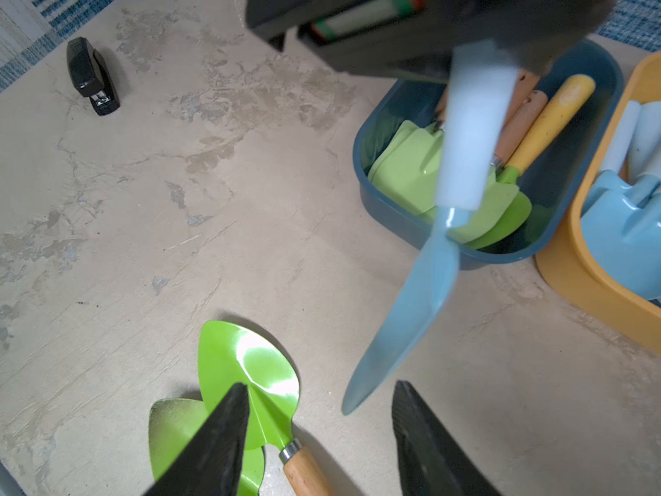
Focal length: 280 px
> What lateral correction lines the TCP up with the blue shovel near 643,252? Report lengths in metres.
right 0.258 metres
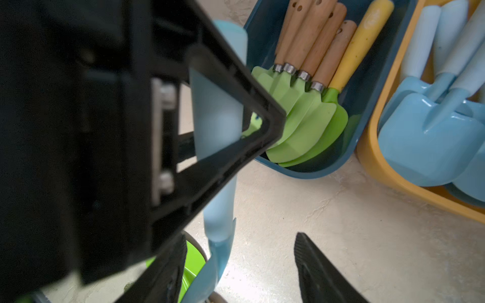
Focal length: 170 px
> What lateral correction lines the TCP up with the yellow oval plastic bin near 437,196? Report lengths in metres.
right 0.160 metres
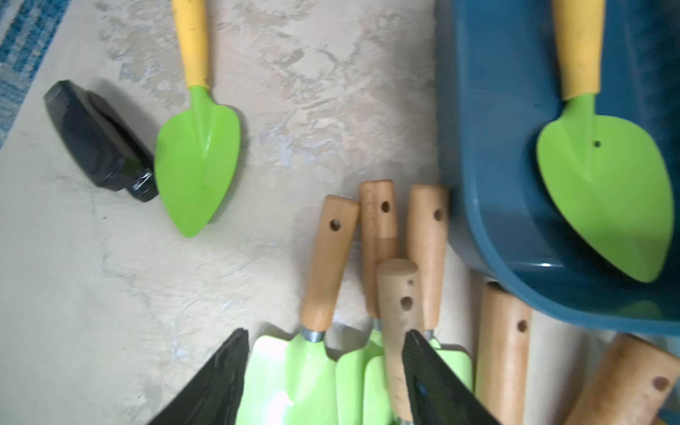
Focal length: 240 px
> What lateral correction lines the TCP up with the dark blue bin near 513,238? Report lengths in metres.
right 0.124 metres
